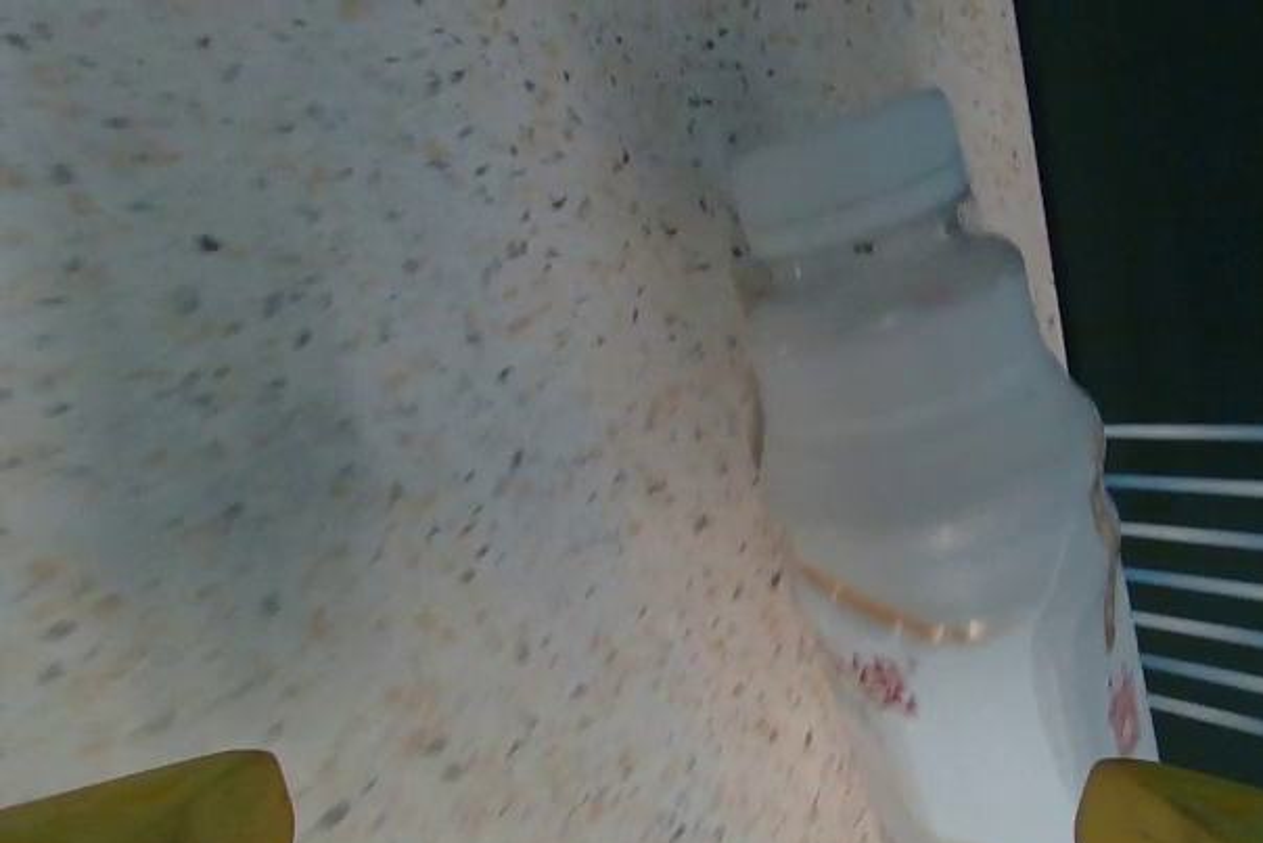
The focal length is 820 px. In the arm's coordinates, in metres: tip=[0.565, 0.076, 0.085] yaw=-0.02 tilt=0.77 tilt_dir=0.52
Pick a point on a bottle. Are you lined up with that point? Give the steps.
Bottle: at (935, 496)
Where the gripper would land if lowered vertically: (444, 664)
Gap right in the image ≈ 0.065 m
Gap up in the image ≈ 0.029 m
Image right, in the arm's axes = (cos(yaw), sin(yaw)) = (cos(-0.02), sin(-0.02)) = (1.000, -0.020)
Image up, in the arm's axes = (-sin(yaw), cos(yaw)) = (0.020, 1.000)
Move = gap right · image right + gap up · image up = 0.065 · (1.000, -0.020) + 0.029 · (0.020, 1.000) = (0.066, 0.028) m
New position = tip + move = (0.565, 0.076) + (0.066, 0.028) = (0.631, 0.104) m
Length of the move = √(0.066² + 0.028²) = 0.072 m
Lined up (within 0.02 m)? 0.072 ≥ 0.02, so no
